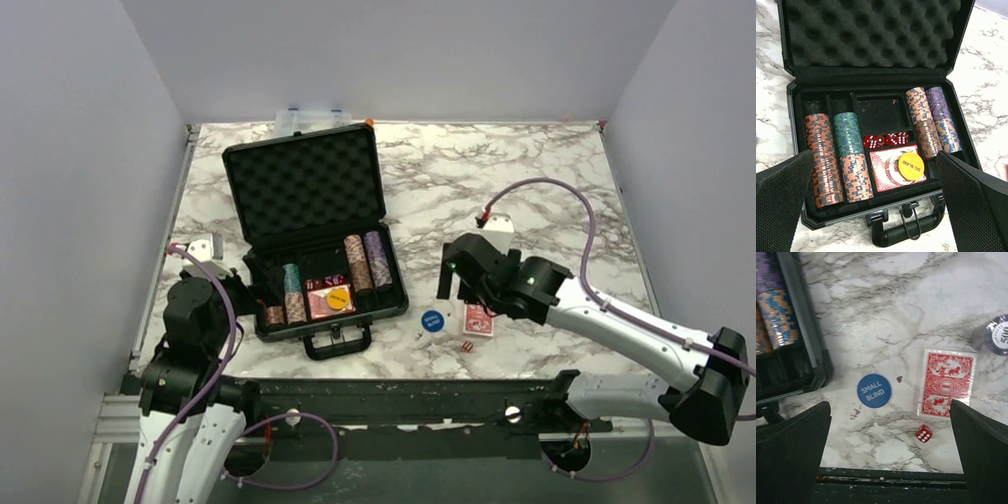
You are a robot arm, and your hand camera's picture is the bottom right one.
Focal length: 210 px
How far is it from the red die at pixel (923,434) over to the blue button at pixel (874,390)? No need to be exact.
4 inches
Pixel (1005,353) from pixel (945,316), distance? No need to be exact.
4 inches
How far is the red die at pixel (923,434) from where the picture was taken? No need to be exact.
11 inches
The blue button at pixel (874,390) is how far from the camera? No need to be exact.
11 inches
At what distance from the camera does pixel (1005,353) appear? No need to be exact.
8 inches
